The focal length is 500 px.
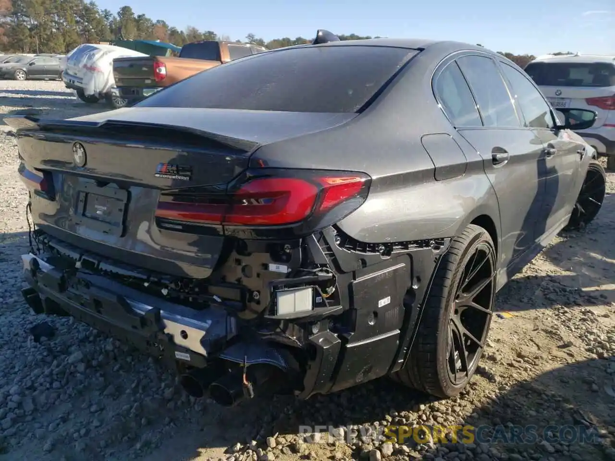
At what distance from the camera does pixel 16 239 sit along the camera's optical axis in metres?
4.64

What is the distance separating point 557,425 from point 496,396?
0.31 m

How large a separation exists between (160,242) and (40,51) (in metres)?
53.7

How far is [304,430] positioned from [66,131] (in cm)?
173

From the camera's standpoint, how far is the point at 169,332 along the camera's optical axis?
1886 mm

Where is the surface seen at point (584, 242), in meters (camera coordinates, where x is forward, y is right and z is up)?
(5.12, 2.82, -0.12)

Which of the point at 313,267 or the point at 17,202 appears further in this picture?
the point at 17,202

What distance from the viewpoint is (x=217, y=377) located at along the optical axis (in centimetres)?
188

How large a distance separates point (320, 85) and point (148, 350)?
4.77ft

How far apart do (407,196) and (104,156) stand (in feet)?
4.10

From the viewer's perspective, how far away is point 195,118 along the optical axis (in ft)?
7.18

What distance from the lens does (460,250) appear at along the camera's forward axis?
2291mm

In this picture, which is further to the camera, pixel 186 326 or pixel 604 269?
pixel 604 269

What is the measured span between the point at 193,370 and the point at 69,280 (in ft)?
2.53

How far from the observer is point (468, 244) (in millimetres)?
2379

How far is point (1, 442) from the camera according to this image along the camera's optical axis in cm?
225

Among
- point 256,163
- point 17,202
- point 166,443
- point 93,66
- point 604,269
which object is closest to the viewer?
point 256,163

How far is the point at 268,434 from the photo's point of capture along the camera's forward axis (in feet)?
7.54

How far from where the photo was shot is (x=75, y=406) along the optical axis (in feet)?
8.23

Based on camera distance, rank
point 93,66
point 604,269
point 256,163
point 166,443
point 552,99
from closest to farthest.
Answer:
point 256,163 → point 166,443 → point 604,269 → point 552,99 → point 93,66

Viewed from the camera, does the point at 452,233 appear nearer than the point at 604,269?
Yes

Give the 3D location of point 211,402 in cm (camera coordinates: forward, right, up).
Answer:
(252, -48, -86)

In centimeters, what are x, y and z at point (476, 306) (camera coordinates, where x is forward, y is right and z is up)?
(269, 90, -41)
